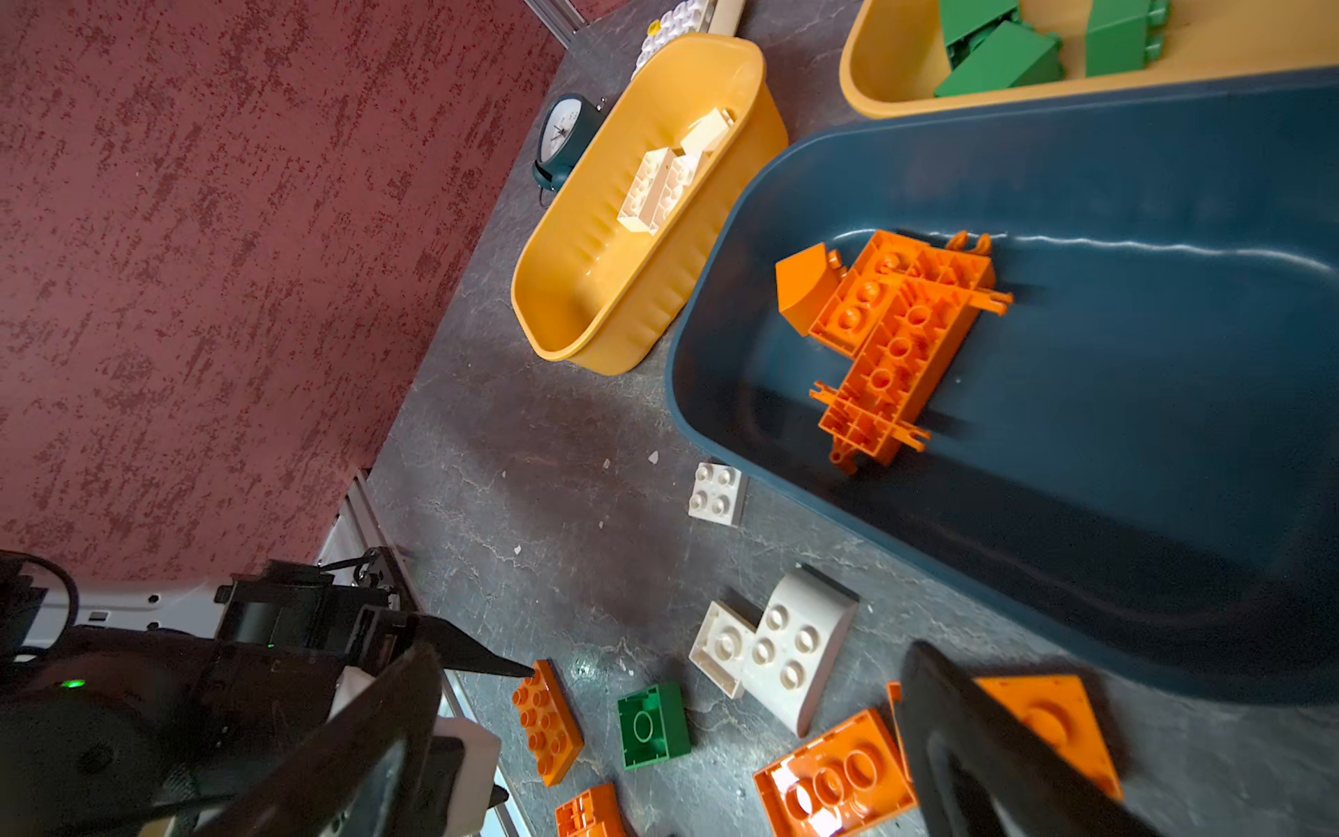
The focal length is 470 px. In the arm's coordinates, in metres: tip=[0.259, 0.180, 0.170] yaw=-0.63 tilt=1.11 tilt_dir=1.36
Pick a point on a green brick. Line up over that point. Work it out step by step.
Green brick: at (653, 722)
Where the gripper would land: (894, 682)
Gap right in the picture ≈ -0.121 m
Gap up in the picture ≈ -0.019 m
Picture right, in the arm's axes = (cos(yaw), sin(yaw)) = (cos(-0.63), sin(-0.63)) = (0.808, -0.589)
Picture up, in the arm's axes = (-sin(yaw), cos(yaw)) = (0.589, 0.808)
Move = gap right · picture right + gap up · picture up = -0.121 · (0.808, -0.589) + (-0.019) · (0.589, 0.808) = (-0.109, 0.056) m
Target = tip + move = (0.259, 0.180) + (-0.109, 0.056) = (0.150, 0.236) m
Distance to move = √((-0.109)² + 0.056²) = 0.123 m
Lined up before the move (within 0.02 m)? 0.123 ≥ 0.02, so no
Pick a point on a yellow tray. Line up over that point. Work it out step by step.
Yellow tray: at (574, 306)
Where the gripper would land: (894, 682)
Gap right in the picture ≈ -0.218 m
Gap up in the picture ≈ 0.291 m
Picture right, in the arm's axes = (cos(yaw), sin(yaw)) = (cos(-0.63), sin(-0.63)) = (0.808, -0.589)
Picture up, in the arm's axes = (-sin(yaw), cos(yaw)) = (0.589, 0.808)
Move = gap right · picture right + gap up · picture up = -0.218 · (0.808, -0.589) + 0.291 · (0.589, 0.808) = (-0.005, 0.364) m
Target = tip + move = (0.259, 0.180) + (-0.005, 0.364) = (0.254, 0.544) m
Distance to move = √((-0.005)² + 0.364²) = 0.364 m
Lined up before the move (within 0.02 m)? 0.364 ≥ 0.02, so no
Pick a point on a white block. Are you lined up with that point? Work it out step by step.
White block: at (806, 617)
Where the gripper would land: (894, 682)
Gap right in the picture ≈ -0.028 m
Gap up in the picture ≈ 0.024 m
Picture right, in the arm's axes = (cos(yaw), sin(yaw)) = (cos(-0.63), sin(-0.63)) = (0.808, -0.589)
Picture up, in the arm's axes = (-sin(yaw), cos(yaw)) = (0.589, 0.808)
Move = gap right · picture right + gap up · picture up = -0.028 · (0.808, -0.589) + 0.024 · (0.589, 0.808) = (-0.008, 0.036) m
Target = tip + move = (0.259, 0.180) + (-0.008, 0.036) = (0.251, 0.216) m
Distance to move = √((-0.008)² + 0.036²) = 0.037 m
Lined up (within 0.02 m)? 0.037 ≥ 0.02, so no
